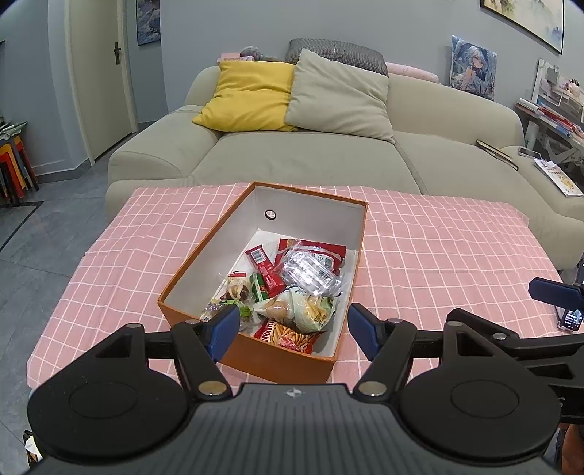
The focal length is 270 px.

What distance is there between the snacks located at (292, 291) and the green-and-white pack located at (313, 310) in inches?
1.6 in
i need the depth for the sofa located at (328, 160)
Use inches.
32.9 in
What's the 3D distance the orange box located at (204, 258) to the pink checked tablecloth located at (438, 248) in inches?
18.8 in
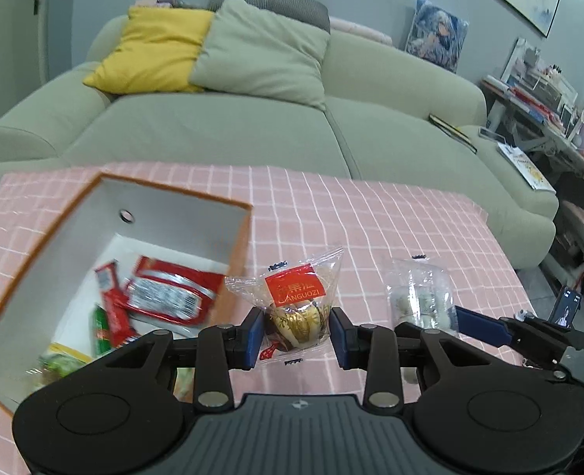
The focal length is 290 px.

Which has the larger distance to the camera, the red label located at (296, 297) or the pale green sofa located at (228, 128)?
the pale green sofa
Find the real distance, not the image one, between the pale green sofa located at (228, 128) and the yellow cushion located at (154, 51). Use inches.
18.1 in
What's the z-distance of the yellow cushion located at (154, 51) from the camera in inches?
29.0 in
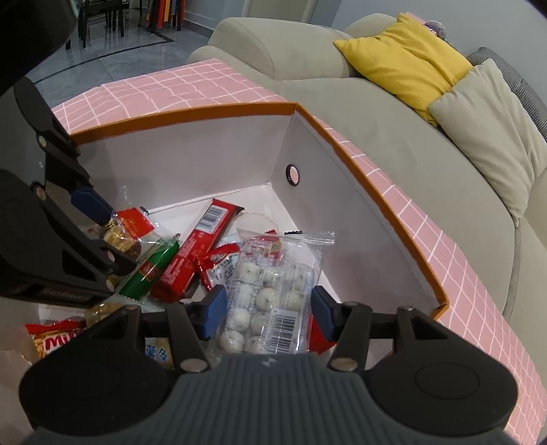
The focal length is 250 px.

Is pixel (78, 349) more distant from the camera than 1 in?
yes
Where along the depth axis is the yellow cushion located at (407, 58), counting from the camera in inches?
23.4 in
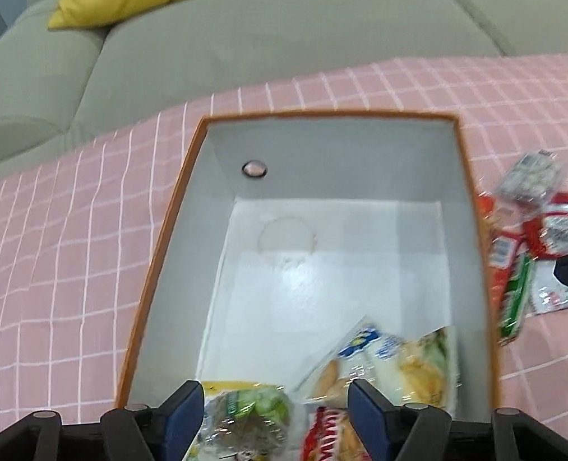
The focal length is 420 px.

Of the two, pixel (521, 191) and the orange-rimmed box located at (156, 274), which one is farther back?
pixel (521, 191)
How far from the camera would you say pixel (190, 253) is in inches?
12.7 in
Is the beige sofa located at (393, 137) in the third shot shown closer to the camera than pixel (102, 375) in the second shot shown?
no
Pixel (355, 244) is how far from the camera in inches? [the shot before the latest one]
8.1 in
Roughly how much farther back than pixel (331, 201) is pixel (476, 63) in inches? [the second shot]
24.9 in
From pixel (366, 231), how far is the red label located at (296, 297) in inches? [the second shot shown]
15.7 in
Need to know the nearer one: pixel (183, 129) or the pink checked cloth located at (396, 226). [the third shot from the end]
the pink checked cloth located at (396, 226)
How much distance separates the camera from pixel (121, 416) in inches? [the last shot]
3.6 in
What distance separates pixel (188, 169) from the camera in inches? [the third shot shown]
8.8 in
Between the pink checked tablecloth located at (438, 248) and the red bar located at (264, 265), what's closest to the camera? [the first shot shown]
the red bar
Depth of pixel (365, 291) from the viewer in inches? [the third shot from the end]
16.4 in
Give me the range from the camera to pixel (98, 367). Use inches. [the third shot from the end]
2.5 in
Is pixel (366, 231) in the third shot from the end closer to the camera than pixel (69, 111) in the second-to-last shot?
no
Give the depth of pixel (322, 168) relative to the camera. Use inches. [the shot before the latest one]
8.6 in
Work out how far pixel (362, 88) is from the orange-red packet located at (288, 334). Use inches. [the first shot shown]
42.8 in
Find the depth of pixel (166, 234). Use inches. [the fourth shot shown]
11.1 in
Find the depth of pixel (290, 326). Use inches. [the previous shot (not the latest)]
4.8 in
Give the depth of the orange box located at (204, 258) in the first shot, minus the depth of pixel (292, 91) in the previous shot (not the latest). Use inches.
-5.1 in
